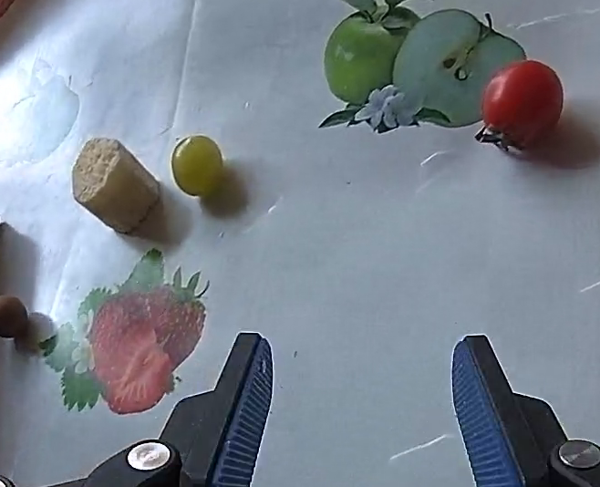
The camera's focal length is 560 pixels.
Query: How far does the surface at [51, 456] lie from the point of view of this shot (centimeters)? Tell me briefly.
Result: Somewhere near 22.0 cm.
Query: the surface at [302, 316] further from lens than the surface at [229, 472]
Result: Yes.
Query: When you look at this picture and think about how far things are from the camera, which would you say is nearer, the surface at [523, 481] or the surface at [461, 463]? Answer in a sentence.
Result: The surface at [523, 481] is the nearer one.
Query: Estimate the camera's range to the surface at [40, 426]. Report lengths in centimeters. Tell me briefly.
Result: Maybe 23.0 cm.
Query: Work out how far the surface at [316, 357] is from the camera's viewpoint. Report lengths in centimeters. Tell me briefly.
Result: 19.4 cm or so.
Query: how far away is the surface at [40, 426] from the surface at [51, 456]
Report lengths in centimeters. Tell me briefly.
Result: Approximately 1.7 cm.
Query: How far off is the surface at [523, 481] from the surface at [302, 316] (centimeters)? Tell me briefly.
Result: Looks like 13.6 cm.
